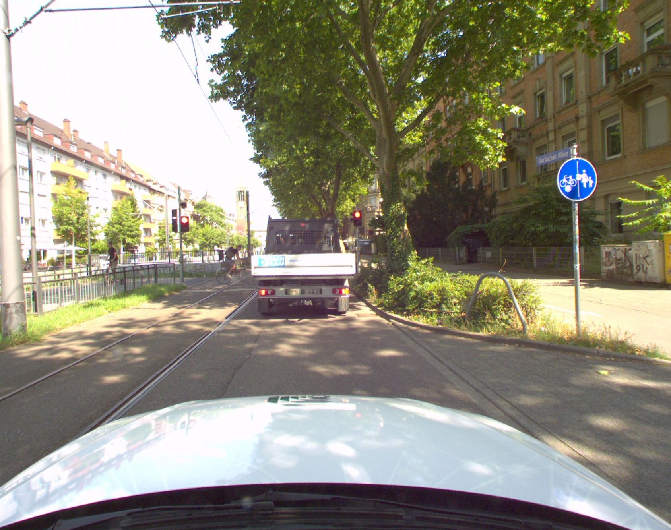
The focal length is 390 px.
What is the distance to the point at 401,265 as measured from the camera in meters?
11.2

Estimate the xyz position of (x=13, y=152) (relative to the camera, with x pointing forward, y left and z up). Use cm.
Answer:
(601, 558, 192)

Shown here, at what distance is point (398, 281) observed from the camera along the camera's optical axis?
9192mm

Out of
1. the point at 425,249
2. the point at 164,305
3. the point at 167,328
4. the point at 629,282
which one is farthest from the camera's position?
the point at 425,249

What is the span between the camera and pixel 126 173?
2685 inches

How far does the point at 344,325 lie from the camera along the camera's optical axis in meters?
7.61

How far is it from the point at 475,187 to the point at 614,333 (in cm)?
2975

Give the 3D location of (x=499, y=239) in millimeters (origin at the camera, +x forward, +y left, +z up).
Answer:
(19295, -7633, 1217)

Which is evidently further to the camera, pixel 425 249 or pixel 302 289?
pixel 425 249

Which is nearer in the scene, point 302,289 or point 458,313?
point 458,313

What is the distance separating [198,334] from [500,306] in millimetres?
5232

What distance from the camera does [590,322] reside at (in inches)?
282

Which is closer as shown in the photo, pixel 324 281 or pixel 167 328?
pixel 167 328

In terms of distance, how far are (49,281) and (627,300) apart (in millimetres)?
13031

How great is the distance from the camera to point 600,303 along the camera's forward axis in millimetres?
8954

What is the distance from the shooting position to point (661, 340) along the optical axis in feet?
19.4

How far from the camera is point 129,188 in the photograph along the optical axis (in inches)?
2578

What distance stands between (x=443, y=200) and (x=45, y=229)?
4655 centimetres

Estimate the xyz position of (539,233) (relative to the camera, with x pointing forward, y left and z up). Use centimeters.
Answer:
(1577, -769, 123)

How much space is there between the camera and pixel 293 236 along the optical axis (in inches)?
396

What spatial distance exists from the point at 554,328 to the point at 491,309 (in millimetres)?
965

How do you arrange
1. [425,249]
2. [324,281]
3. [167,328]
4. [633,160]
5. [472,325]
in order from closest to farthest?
[472,325], [167,328], [324,281], [633,160], [425,249]

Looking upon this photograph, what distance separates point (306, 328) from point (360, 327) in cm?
103
